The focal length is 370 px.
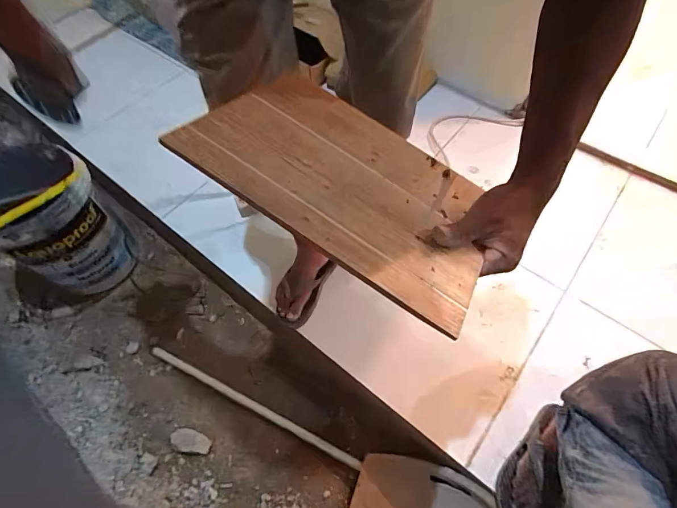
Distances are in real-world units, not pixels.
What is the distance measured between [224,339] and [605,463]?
916mm

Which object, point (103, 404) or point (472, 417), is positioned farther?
point (103, 404)

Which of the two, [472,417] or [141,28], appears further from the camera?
[141,28]

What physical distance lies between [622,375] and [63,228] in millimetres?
1235

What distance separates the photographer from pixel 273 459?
0.947 m

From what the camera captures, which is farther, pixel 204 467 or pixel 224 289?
pixel 224 289

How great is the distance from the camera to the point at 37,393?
983 mm

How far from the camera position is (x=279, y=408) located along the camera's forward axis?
1026 millimetres

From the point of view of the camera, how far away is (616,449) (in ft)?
1.728

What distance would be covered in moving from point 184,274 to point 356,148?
3.175ft

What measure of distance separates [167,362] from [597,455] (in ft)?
3.309

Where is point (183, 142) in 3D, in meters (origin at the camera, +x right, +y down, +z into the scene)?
(-0.142, -0.102, 0.341)

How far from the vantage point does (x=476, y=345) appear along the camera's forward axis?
0.896 m

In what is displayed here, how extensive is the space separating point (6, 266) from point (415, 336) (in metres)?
1.341

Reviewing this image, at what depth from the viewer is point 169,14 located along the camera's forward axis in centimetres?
153.4

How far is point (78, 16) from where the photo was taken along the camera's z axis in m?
1.647

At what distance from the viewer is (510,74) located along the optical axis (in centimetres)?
103.5

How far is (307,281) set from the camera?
909 mm

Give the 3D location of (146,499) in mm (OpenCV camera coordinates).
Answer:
(-451, 578, 875)

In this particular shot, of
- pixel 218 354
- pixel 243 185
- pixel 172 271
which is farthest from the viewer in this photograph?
pixel 172 271

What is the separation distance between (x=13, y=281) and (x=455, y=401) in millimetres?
1405

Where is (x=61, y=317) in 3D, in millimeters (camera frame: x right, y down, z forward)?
(-845, 194, 1137)

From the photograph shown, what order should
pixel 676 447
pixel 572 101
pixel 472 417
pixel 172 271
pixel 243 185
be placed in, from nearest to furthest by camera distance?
pixel 243 185
pixel 572 101
pixel 676 447
pixel 472 417
pixel 172 271
